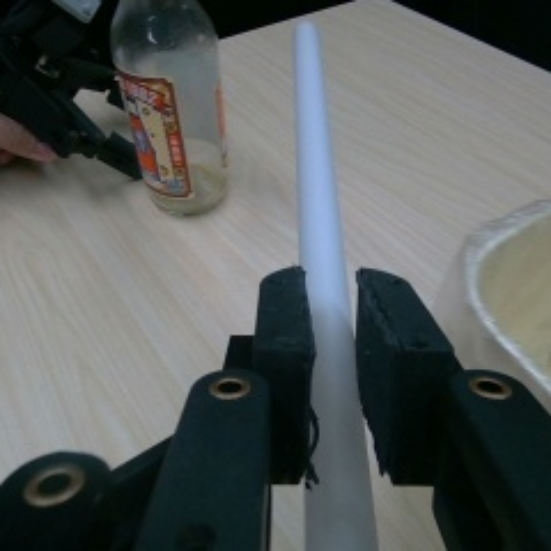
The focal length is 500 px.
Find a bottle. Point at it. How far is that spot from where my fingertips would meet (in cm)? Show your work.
Where the fingertips would meet: at (325, 304), depth: about 11.2 cm
Bottle: at (171, 104), depth: about 29.9 cm
Forward = object depth - fingertip depth = 29.9 - 11.2 = 18.7 cm
Right of the fingertips: about -7.8 cm
Down from the fingertips: about -10.9 cm
Straight-line distance = sqrt(forward^2 + right^2 + down^2) = sqrt(18.7^2 + (-7.8)^2 + (-10.9)^2) = 23.0 cm
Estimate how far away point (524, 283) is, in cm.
17.0
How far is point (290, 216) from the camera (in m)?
0.37
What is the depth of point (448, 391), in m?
0.07
